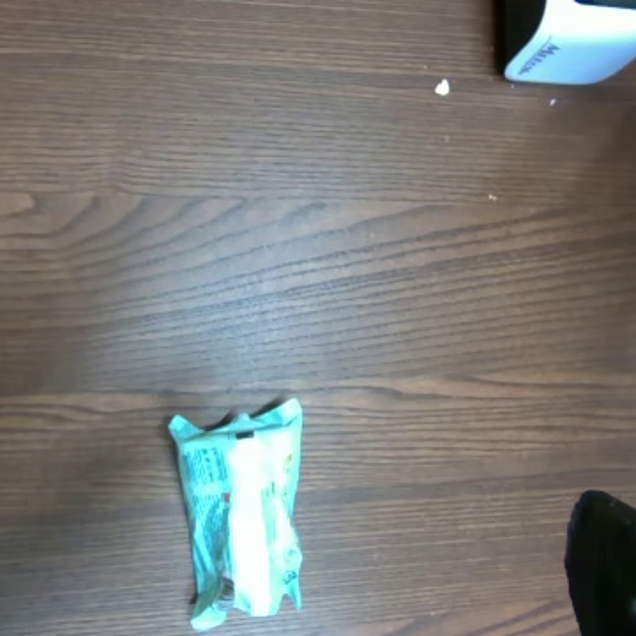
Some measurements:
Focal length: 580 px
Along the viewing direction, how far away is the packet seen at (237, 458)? Measured from the camera, the packet is 33.0 centimeters away.
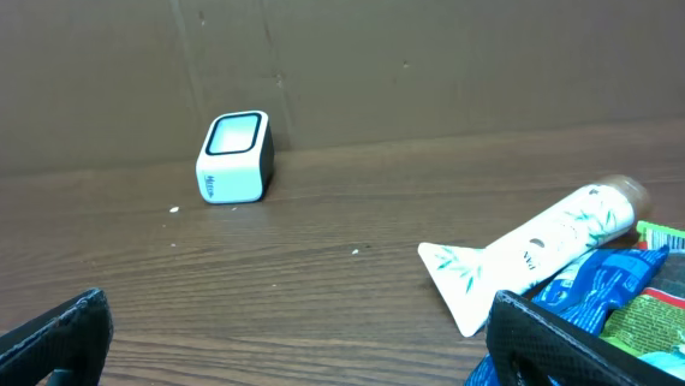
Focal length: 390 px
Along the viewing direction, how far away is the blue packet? Measured from the camera, the blue packet is 25.7 centimeters away.
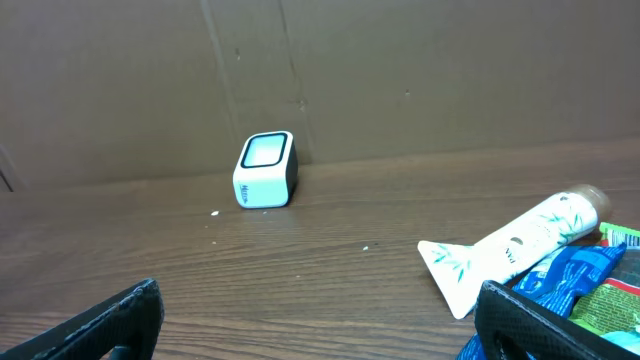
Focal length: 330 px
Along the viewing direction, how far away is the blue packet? Measured from the camera, the blue packet is 25.9 centimeters away.
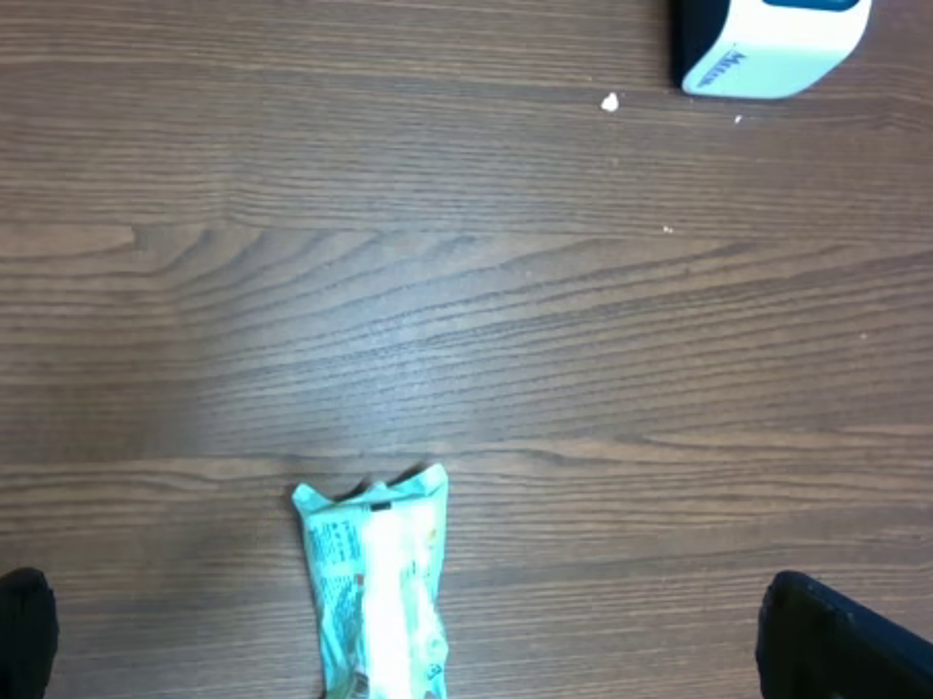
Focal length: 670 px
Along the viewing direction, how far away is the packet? Measured from the camera, the packet is 33.0 centimeters away.
